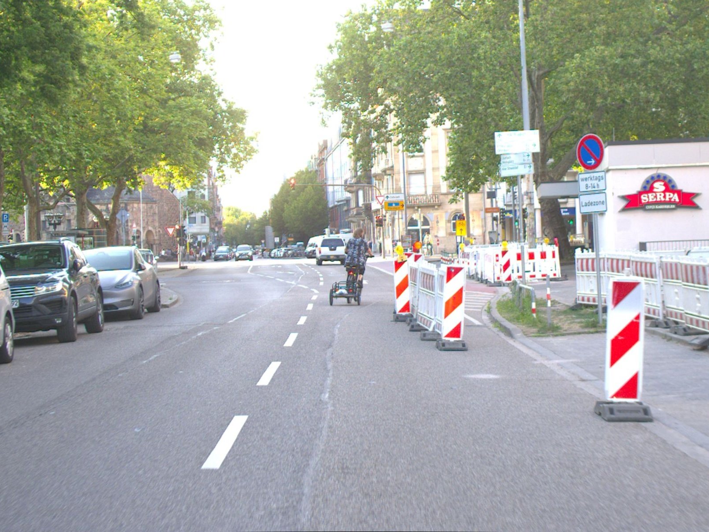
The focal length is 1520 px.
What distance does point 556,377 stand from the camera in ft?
55.2

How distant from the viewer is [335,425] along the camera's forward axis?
12.4m

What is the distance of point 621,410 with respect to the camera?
12861mm

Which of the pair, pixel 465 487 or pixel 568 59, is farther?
pixel 568 59

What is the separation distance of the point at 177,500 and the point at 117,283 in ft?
77.3

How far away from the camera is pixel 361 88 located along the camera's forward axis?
70199mm

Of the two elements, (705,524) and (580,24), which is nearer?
(705,524)

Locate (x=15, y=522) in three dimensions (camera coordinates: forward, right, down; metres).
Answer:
(8.14, -1.82, 1.37)

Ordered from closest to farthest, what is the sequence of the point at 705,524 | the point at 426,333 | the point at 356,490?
the point at 705,524, the point at 356,490, the point at 426,333

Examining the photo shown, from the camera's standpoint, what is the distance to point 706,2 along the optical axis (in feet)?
201

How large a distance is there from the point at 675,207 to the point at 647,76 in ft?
27.9

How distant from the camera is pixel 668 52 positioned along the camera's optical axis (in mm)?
56995

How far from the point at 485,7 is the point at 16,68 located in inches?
1442

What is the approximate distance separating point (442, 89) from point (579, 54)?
610 centimetres

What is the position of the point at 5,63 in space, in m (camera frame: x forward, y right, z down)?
(33.62, -7.74, -4.45)

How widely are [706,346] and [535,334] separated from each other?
4352 millimetres

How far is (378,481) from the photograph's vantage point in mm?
9524

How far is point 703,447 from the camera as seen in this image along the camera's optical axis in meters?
11.2

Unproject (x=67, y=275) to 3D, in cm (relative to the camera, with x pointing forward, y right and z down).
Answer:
(2464, -466, 16)

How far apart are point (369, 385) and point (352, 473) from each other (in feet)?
19.6

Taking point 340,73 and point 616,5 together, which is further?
point 340,73

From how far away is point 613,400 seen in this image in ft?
47.9

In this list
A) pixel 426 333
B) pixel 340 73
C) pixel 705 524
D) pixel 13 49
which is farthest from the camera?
pixel 340 73
